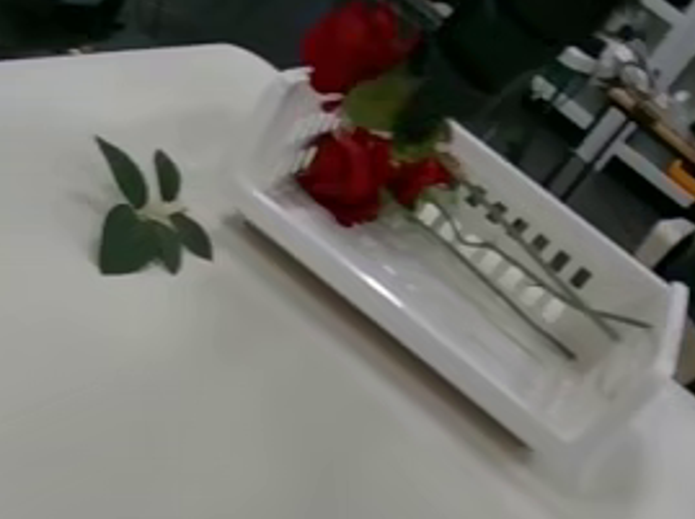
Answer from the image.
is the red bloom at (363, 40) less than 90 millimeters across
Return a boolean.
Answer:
True
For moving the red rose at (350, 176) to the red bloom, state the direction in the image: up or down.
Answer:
up
